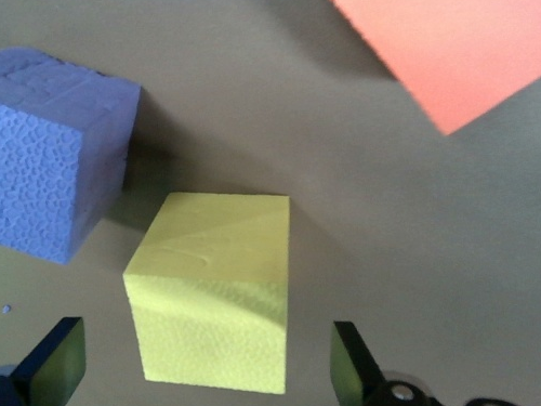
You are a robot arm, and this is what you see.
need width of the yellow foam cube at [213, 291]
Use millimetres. 60 mm
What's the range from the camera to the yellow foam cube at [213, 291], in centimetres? 15.1 cm
